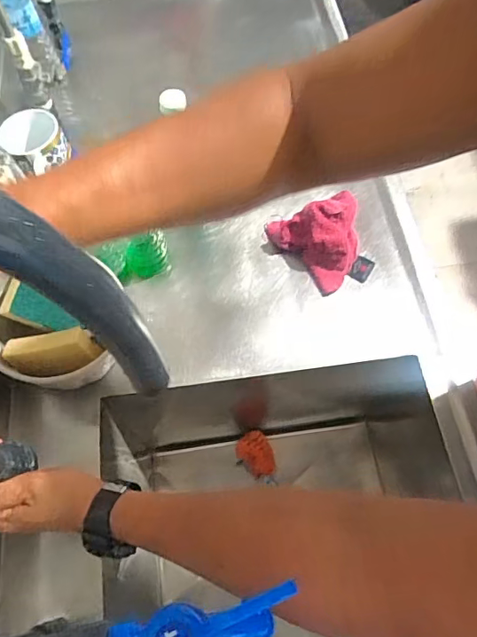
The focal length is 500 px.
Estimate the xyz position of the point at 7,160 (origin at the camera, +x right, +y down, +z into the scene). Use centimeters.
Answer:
(-29.7, -20.3, 64.4)

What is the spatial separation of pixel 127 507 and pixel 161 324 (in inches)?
11.64

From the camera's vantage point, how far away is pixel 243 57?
1029 millimetres

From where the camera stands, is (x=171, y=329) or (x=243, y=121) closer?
(x=243, y=121)

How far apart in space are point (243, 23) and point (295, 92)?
2.637 ft

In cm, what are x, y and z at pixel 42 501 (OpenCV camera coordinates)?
(-18.0, 16.8, 45.9)

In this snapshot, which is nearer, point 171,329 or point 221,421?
point 171,329

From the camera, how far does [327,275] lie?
2.354 ft

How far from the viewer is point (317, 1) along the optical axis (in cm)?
104.2

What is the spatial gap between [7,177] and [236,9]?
68.6cm

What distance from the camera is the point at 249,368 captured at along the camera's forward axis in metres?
0.659

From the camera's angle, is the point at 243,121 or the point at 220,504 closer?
the point at 243,121

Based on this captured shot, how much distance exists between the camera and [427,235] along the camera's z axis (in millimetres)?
1765

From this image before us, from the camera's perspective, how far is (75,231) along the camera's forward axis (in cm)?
32.6

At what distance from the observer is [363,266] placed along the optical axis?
2.362ft

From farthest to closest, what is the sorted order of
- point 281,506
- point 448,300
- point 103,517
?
point 448,300 → point 103,517 → point 281,506

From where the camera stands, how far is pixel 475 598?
271mm

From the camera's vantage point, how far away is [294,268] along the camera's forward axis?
2.403 feet

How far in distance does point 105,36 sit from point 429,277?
1293mm

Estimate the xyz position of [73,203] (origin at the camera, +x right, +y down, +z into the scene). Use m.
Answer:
(-0.106, -0.074, 0.321)

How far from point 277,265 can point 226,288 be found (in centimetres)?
8.4

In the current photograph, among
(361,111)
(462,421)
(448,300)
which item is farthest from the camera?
(448,300)

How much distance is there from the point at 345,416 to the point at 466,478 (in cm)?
34.4
